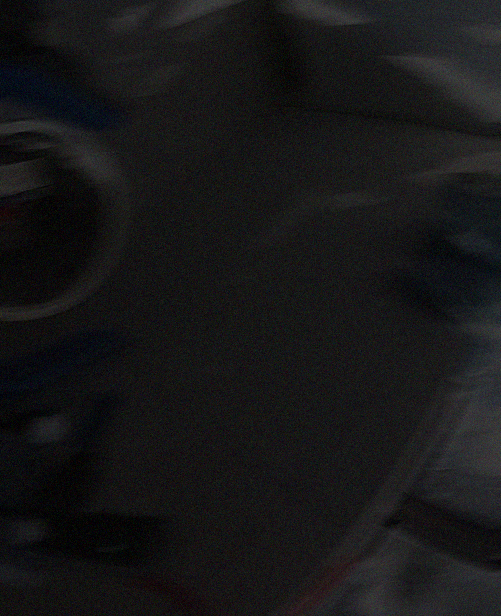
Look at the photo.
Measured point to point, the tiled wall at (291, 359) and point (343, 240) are 220 mm apart.
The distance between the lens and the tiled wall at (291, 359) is 465 mm.
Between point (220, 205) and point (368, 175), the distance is 297 mm.
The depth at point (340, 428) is 395 mm.
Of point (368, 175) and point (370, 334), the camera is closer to point (370, 334).
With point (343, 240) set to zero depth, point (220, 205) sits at 151 mm.
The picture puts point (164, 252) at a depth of 672 mm.
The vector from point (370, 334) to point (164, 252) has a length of 398 mm.
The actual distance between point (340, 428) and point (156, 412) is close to 226 mm.
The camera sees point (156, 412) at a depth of 464 mm.
